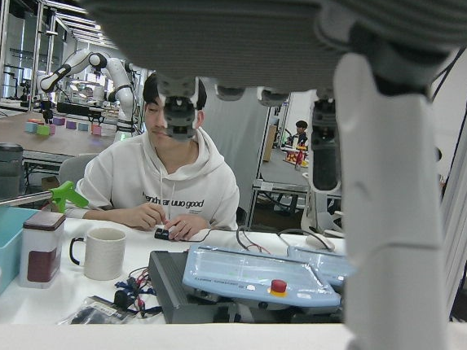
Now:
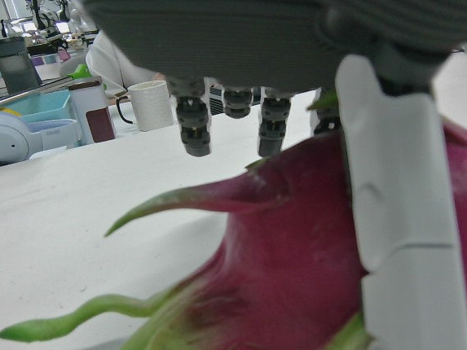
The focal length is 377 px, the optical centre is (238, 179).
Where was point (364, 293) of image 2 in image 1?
out of view
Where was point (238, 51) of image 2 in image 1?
on the gripper
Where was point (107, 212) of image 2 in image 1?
out of view
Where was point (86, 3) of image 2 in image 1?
on the gripper
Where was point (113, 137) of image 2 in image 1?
[49, 280]
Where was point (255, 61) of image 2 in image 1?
on the gripper
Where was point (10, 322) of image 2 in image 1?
out of view
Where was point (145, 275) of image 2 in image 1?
out of view
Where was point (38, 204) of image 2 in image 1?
out of view
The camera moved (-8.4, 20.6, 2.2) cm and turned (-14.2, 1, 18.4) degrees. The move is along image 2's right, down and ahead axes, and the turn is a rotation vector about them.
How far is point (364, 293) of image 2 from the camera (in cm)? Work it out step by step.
Match in image 1: out of view, so can't triangulate
Depth by eye ≈ 7.5 cm
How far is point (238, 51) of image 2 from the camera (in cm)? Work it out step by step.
Match in image 1: it moves with the camera, so can't triangulate
Depth by eye ≈ 8.1 cm
